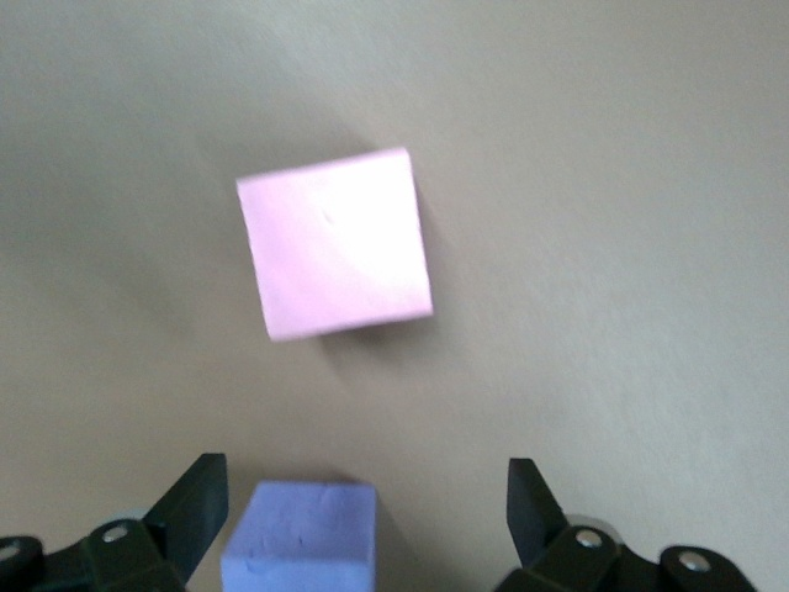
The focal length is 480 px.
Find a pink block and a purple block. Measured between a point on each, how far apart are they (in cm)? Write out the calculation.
Pink block: pixel (333, 227), depth ≈ 17.3 cm
Purple block: pixel (305, 535), depth ≈ 21.4 cm
Difference in the image plane ≈ 13.3 cm
Depth difference = 21.4 − 17.3 = 4.1 cm
Distance = √(difference in the image plane² + depth difference²) = √(13.3² + 4.1²) = 13.9 cm
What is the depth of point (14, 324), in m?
0.243
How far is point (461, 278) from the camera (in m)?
0.233
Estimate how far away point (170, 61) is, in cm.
22.0
